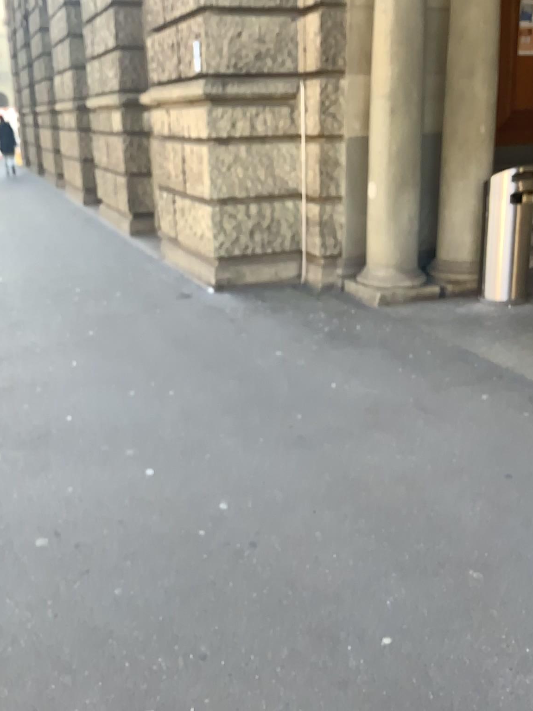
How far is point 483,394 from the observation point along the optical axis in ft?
13.4

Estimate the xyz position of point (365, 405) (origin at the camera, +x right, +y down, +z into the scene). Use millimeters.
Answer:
(523, 263, 4000)

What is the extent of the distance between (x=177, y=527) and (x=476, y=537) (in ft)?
3.65

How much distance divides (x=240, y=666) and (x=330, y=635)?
30cm

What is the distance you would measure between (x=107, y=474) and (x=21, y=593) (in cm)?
85

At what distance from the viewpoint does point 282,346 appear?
4.89 m

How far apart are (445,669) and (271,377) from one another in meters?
2.38

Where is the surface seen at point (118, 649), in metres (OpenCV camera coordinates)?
(-0.44, 0.86, 2.24)

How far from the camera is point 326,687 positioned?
6.92 feet

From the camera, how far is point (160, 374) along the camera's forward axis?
14.6 feet

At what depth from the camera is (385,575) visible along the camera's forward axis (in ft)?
8.48

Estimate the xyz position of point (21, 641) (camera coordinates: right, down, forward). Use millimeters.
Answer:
(-733, 853, 2264)

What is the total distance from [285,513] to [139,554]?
605 millimetres

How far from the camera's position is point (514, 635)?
2.31 metres

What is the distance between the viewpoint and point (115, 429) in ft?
12.2

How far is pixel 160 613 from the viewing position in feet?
7.84

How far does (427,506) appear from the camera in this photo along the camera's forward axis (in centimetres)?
302
